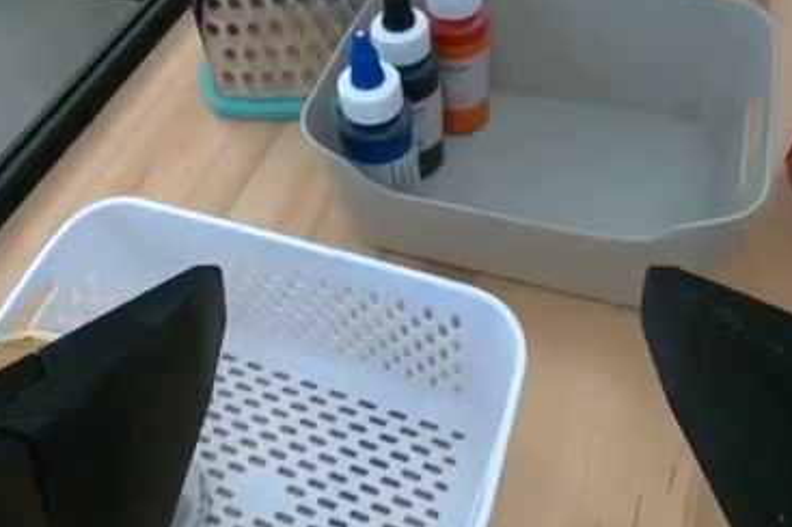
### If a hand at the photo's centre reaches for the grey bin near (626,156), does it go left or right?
right

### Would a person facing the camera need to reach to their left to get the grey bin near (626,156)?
yes

